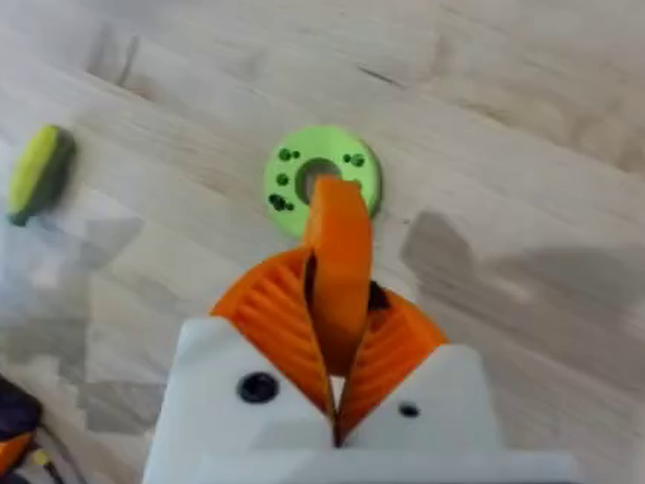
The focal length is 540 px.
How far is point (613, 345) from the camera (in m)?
0.366
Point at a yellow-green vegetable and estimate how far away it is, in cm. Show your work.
Location: (39, 172)
Opposite edges: (25, 225), (57, 126)
Size in pixels = √((57 − 25)² + (225 − 126)²) = 104 px
True size ≈ 9.1 cm
Depth = focal length × true size / size in pixels = 540 × 9.1 / 104 = 47.2 cm
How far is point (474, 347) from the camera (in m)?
0.390
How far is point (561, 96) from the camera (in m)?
0.385
